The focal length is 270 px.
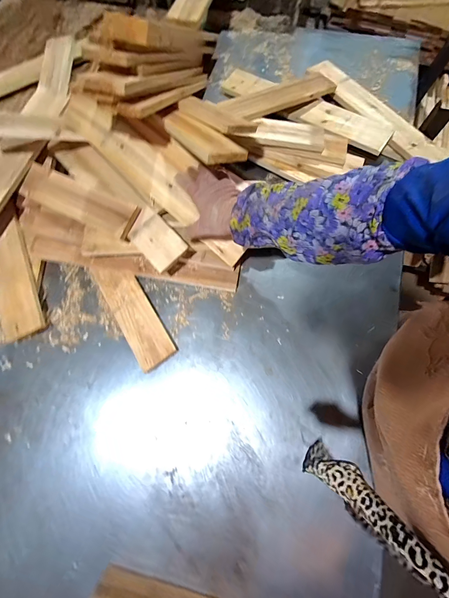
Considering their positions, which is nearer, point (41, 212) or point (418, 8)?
point (41, 212)

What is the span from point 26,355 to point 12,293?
0.140 meters

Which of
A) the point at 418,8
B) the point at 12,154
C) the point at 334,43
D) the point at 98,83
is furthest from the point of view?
the point at 418,8

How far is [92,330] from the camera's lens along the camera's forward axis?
1.949ft

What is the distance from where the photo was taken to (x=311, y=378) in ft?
1.847

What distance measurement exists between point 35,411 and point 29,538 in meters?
0.217

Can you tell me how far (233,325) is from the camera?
1.969 feet

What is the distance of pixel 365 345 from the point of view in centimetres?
57.7

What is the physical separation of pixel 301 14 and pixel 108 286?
1175 mm

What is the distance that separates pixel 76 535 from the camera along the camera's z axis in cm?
49.3

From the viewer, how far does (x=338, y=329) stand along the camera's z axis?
58.6 centimetres

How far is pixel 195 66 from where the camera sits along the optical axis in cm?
78.6

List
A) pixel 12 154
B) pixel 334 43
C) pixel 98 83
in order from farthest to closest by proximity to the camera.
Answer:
pixel 334 43 > pixel 12 154 > pixel 98 83

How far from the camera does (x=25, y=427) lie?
21.22 inches

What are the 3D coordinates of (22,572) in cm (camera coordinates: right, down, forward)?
(-35.3, 47.9, 47.8)

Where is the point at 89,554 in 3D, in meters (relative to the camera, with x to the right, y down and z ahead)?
(-0.238, 0.452, 0.481)

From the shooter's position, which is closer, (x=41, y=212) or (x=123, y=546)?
(x=123, y=546)

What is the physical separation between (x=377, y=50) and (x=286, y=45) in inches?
10.54

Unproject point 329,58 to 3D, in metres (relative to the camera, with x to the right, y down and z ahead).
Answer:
(0.302, -0.695, 0.788)

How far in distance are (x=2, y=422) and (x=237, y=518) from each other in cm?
48.7

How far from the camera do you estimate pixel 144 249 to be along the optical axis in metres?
0.565

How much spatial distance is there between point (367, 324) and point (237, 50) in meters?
0.886

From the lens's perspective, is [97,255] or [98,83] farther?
[97,255]
